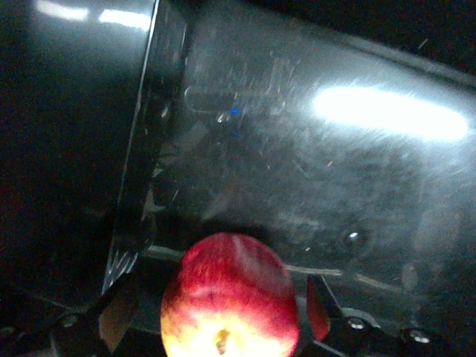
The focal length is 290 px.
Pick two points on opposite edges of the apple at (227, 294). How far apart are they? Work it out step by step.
Physical span ≈ 6.2 cm
Endpoints: (163, 294), (294, 294)
Span in the image = 294 − 163 = 131 px
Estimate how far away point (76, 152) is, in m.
0.171
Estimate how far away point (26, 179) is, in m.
0.176
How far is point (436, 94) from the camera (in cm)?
15.8
